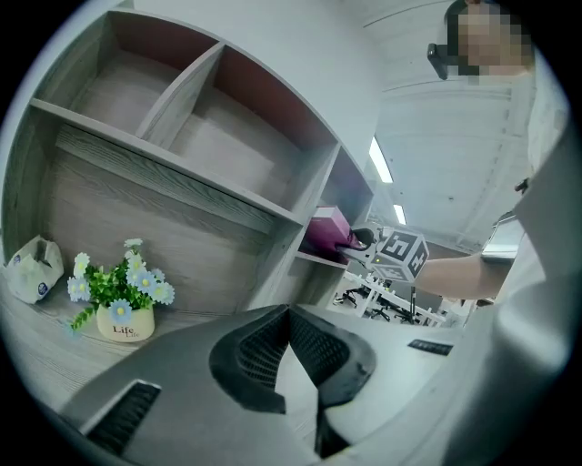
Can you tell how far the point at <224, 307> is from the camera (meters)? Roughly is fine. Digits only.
0.36
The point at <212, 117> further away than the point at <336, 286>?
nope
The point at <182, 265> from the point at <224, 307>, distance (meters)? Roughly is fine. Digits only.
0.18
